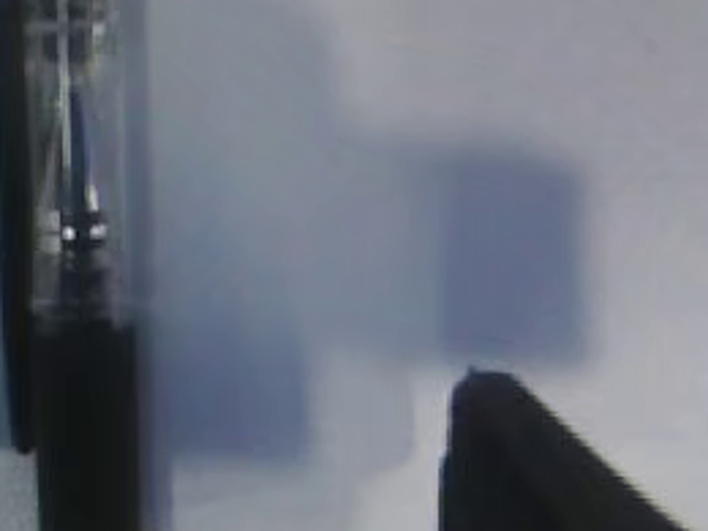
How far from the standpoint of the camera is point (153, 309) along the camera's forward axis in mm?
129

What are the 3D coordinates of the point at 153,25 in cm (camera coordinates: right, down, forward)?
(-1.9, -2.2, 12.3)

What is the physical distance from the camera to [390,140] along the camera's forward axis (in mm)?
129

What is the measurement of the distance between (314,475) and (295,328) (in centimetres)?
1.5

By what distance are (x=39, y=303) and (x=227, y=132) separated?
0.02 m

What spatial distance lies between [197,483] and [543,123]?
0.05m

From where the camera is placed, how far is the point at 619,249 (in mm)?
134

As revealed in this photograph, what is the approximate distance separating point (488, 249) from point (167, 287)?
0.03 meters

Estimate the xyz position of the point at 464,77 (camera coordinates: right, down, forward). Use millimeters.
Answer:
(10, -18, 128)

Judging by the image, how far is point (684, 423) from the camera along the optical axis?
0.14 m

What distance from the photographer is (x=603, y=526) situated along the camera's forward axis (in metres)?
0.10

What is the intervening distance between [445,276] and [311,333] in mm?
14

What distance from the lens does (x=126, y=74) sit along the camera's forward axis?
12.2 cm

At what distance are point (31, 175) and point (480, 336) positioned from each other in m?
0.05

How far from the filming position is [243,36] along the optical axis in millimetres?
125

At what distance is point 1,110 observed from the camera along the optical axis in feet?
0.40

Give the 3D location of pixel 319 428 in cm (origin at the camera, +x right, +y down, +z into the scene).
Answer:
(-0.4, 1.6, 13.5)

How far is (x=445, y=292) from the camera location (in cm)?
13.3
